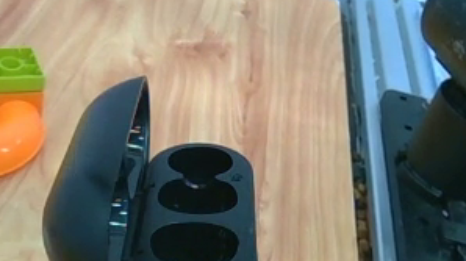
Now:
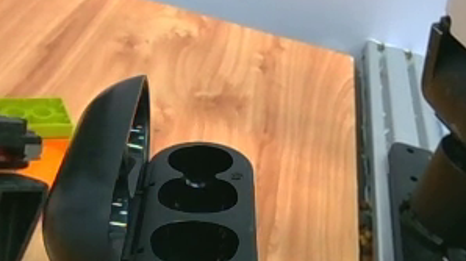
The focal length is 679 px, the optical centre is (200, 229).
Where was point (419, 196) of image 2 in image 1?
[416, 146]
